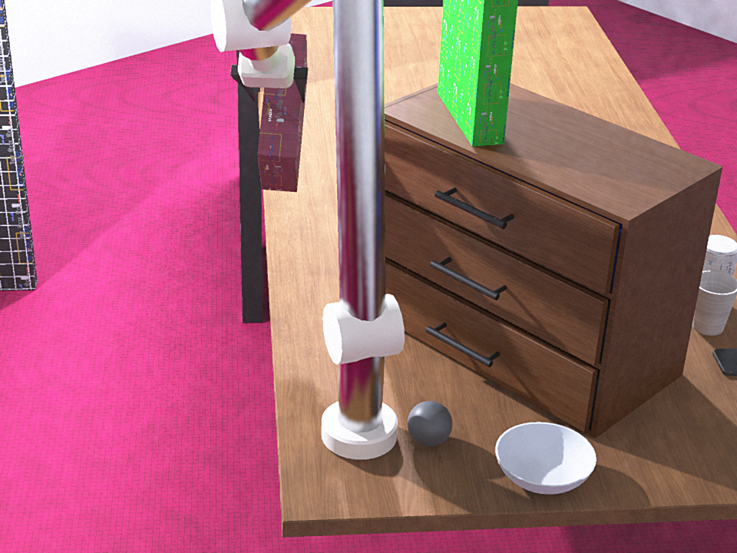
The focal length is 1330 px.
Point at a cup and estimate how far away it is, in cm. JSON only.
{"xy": [714, 302], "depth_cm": 219.1}
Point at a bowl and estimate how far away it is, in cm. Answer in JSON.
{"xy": [545, 457], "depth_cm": 194.0}
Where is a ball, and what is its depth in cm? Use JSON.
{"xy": [430, 423], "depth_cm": 192.0}
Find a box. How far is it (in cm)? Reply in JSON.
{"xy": [282, 129], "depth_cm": 207.8}
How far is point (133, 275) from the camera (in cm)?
353.2
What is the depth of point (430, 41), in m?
3.318
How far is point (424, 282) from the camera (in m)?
2.124
